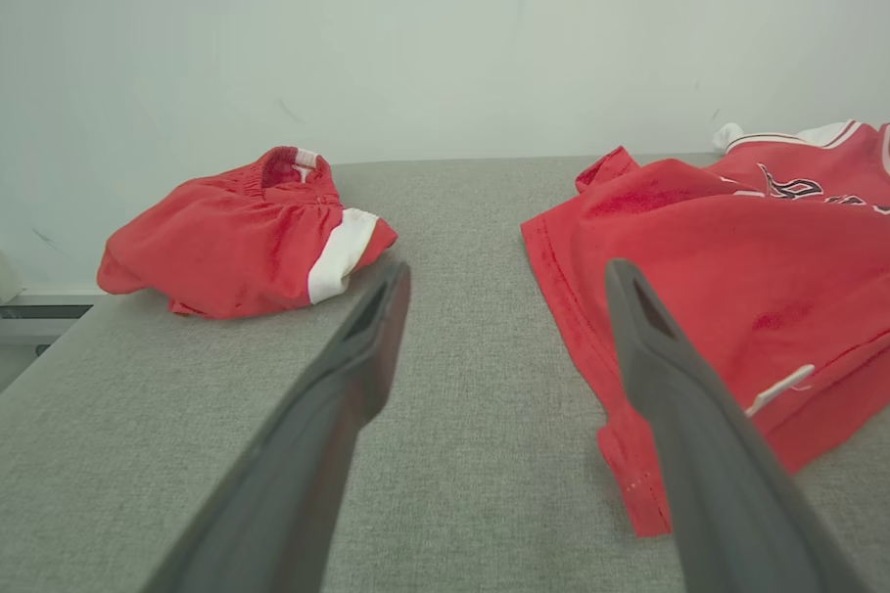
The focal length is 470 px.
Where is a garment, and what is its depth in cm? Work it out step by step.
Pixel: (251, 245)
Opposite edges: (116, 293), (342, 207)
Apparent span = √((342 − 116)² + (293 − 207)²) = 242 px
Actual span ≈ 15.1 cm
Depth = focal length × actual span / apparent span = 470 × 15.1 / 242 = 29.3 cm
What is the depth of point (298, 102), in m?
0.632
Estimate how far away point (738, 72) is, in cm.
61.3
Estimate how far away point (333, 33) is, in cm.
59.1
